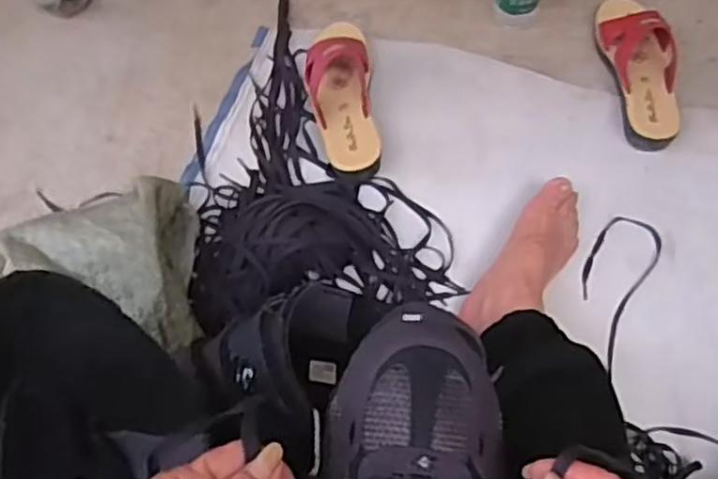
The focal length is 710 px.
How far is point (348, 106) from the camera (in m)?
0.842
